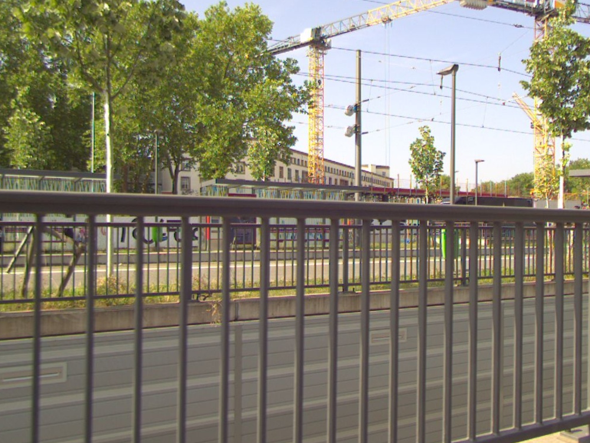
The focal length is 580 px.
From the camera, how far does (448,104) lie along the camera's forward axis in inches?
527

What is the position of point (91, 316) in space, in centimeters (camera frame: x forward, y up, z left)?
(695, -109, 241)

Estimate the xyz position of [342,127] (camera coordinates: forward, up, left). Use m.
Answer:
(28.61, 4.45, -2.35)

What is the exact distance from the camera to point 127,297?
25.1 feet

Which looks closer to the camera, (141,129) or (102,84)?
(102,84)

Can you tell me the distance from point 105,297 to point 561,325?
8.41 meters

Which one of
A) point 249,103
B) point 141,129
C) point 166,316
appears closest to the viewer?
point 166,316

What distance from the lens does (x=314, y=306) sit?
27.8ft

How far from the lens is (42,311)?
6.69 m

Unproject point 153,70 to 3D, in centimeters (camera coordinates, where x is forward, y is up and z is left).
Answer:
(888, 220, 216)

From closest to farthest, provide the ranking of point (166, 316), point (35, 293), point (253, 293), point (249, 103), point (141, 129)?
1. point (35, 293)
2. point (166, 316)
3. point (253, 293)
4. point (249, 103)
5. point (141, 129)

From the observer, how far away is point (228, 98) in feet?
135

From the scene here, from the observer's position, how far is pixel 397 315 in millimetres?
9110

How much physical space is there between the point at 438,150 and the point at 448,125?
61.3 feet

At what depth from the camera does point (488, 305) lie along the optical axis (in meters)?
10.1

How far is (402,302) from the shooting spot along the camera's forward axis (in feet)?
30.1

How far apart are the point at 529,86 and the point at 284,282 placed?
798 centimetres

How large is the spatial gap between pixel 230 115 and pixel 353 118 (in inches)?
467

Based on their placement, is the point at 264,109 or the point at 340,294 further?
the point at 264,109

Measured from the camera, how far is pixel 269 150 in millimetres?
26681

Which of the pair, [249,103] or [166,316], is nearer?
[166,316]

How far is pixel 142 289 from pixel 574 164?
15.0 metres

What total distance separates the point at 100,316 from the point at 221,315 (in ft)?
4.93
